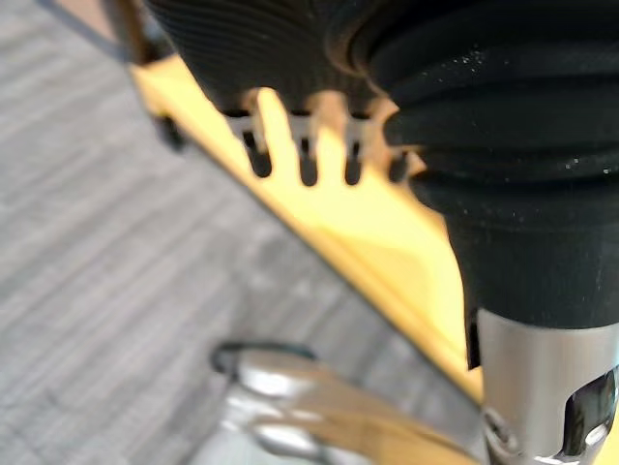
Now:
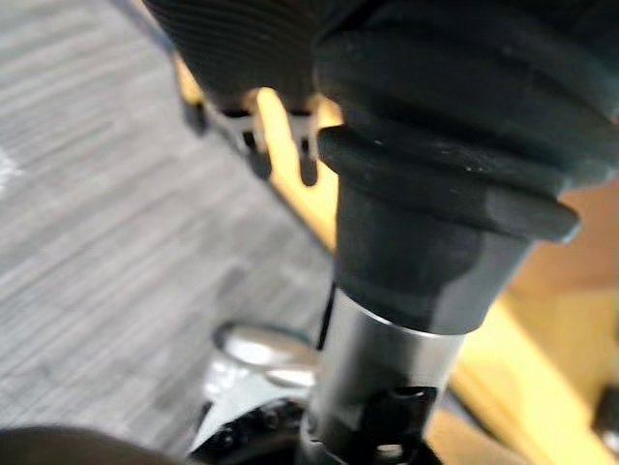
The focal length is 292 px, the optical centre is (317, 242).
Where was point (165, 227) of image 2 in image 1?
[151, 248]
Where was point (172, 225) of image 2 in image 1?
[158, 245]
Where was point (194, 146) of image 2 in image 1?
[172, 163]
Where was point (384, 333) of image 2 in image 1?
moved
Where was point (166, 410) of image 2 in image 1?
[168, 438]
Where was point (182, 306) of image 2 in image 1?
[175, 328]
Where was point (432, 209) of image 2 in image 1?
moved
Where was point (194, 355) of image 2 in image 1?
[192, 377]
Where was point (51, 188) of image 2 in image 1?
[31, 221]
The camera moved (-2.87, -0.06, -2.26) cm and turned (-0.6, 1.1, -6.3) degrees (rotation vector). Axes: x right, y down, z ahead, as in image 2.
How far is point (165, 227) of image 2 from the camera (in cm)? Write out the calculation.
In image 1: (151, 248)
Lens distortion: small
With the camera's turn undone = (151, 248) rotated by (0.6, -1.1, 6.3) degrees = (144, 226)
Shift in x = 144 - 165 = -21 px
Pixels from centre = 144 - 317 = -173 px
Depth = (focal length · move right - pixels from centre · move ahead) / shift = (292 · (-2.87) - (-173) · (-2.26)) / (-21) = (-838.04 - 390.98) / (-21) = -1229.02 / (-21) = 58.5 cm
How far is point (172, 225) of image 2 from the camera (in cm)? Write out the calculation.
In image 1: (158, 245)
Lens distortion: small
With the camera's turn undone = (158, 245) rotated by (0.6, -1.1, 6.3) degrees = (151, 224)
Shift in x = 151 - 172 = -21 px
Pixels from centre = 151 - 317 = -166 px
Depth = (focal length · move right - pixels from centre · move ahead) / shift = (292 · (-2.87) - (-166) · (-2.26)) / (-21) = (-838.04 - 375.16) / (-21) = -1213.2 / (-21) = 57.8 cm
